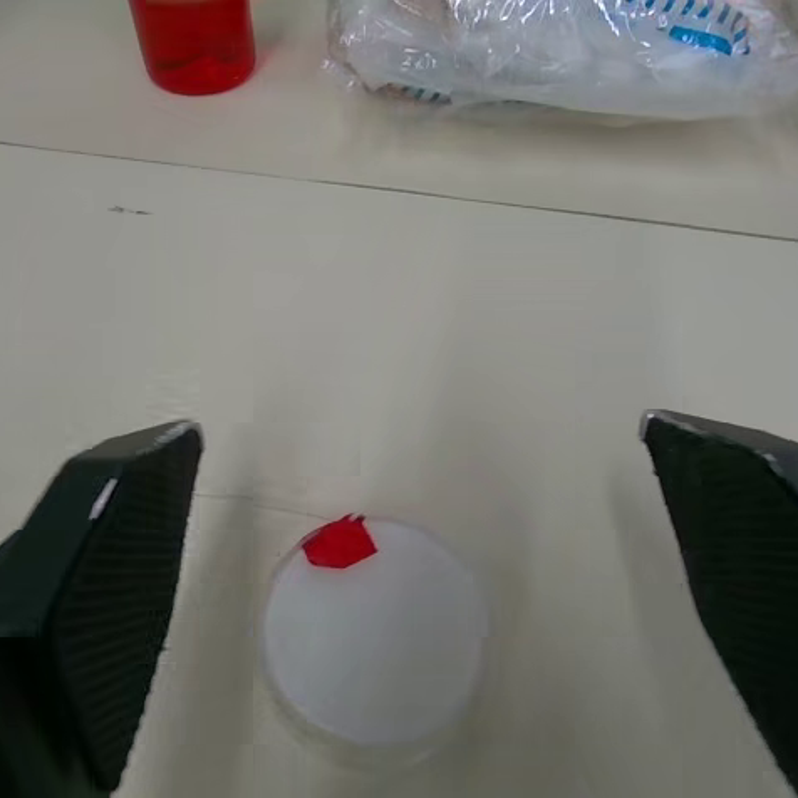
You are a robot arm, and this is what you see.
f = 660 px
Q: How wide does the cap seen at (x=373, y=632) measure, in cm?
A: The cap seen at (x=373, y=632): about 3.7 cm.
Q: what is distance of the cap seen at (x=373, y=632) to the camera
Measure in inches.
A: Somewhere near 4.2 in.
